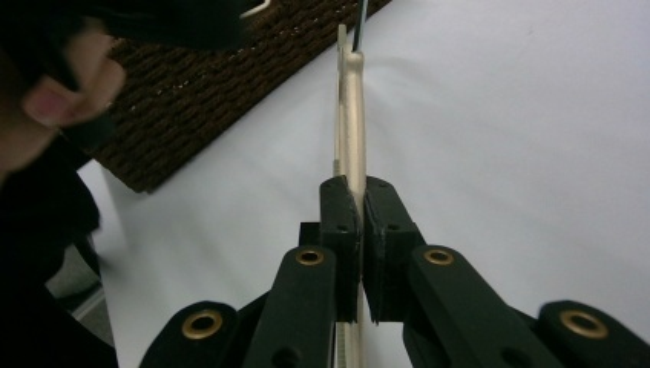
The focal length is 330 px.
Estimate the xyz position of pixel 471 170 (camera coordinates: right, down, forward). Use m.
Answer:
(0.094, -0.008, 0.212)

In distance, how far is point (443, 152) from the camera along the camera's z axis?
0.753ft

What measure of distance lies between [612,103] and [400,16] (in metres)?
0.236

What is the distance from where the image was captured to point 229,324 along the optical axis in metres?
0.056

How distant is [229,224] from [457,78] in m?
0.220

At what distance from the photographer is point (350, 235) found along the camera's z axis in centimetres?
7.9

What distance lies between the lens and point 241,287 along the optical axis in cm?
22.5

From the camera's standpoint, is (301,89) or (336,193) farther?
(301,89)

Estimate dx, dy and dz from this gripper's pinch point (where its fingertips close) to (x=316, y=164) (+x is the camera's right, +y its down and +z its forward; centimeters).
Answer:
(-1.5, -2.2, 16.0)

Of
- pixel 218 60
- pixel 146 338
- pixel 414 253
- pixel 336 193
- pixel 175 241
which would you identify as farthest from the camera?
pixel 218 60

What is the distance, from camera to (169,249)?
276mm

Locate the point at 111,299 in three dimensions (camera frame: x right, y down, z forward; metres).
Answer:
(-0.171, 0.094, 0.266)

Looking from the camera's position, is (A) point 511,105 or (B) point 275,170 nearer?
(A) point 511,105

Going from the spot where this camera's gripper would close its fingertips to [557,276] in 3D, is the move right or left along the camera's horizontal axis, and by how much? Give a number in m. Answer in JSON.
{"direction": "right", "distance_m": 0.102}

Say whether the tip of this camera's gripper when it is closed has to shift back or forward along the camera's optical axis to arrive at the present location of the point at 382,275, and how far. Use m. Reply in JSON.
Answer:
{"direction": "back", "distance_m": 0.033}

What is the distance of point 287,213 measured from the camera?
0.823 ft

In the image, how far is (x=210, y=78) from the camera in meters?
0.320

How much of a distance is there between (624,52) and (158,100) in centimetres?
36.2

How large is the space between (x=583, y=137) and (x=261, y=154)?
0.789 ft

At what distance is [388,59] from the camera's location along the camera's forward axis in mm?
327

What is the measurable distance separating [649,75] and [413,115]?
14.4 cm

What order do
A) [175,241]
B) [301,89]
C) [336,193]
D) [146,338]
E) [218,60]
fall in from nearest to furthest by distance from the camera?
[336,193] < [146,338] < [175,241] < [218,60] < [301,89]

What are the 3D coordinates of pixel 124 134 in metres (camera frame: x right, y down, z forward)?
(-0.180, -0.045, 0.299)

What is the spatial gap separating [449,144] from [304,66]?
21.4cm

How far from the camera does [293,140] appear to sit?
0.999 feet

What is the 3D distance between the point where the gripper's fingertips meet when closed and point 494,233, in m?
0.110

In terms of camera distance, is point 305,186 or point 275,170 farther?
point 275,170
